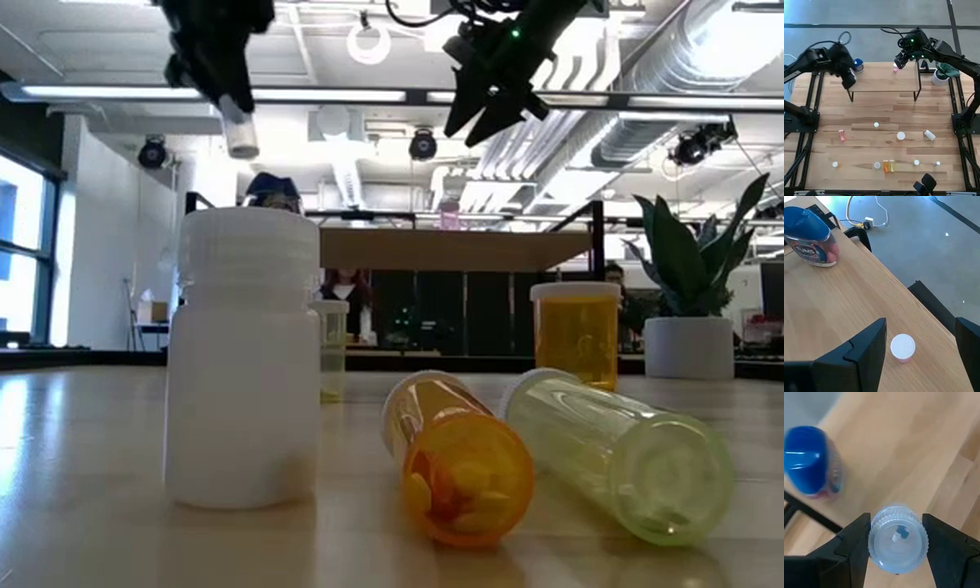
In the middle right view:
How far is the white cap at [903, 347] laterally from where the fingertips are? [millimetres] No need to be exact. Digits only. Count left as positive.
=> 14
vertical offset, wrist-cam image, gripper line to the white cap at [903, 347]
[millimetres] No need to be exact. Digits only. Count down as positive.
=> 61
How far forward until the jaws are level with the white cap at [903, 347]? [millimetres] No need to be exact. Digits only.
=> 58
